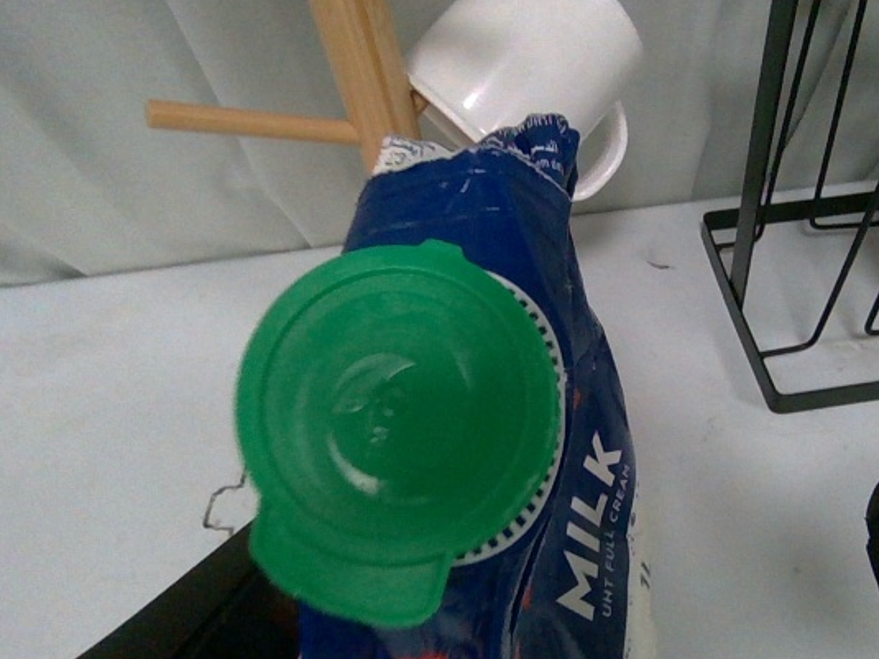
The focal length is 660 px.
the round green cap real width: 2.9 centimeters
